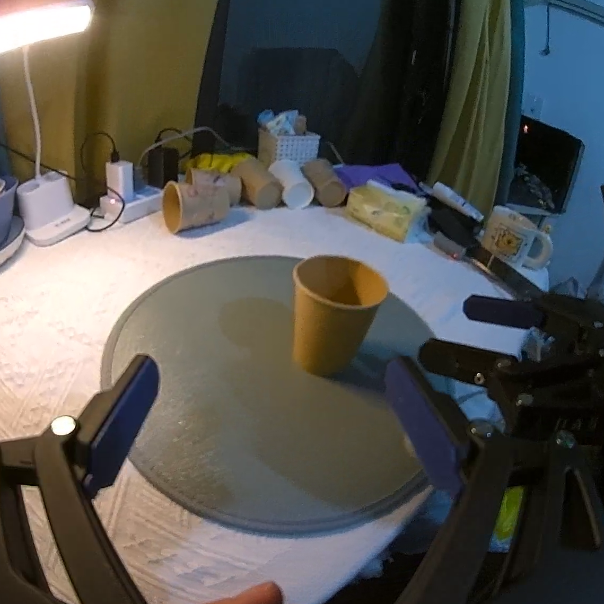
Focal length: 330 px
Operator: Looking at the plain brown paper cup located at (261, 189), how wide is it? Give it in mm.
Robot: Approximately 62 mm.
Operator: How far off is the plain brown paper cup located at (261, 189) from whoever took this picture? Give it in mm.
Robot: 517 mm, roughly.
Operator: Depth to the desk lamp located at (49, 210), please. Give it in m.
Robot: Its depth is about 0.395 m.
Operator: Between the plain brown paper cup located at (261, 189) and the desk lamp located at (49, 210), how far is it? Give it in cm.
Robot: I get 33.8 cm.
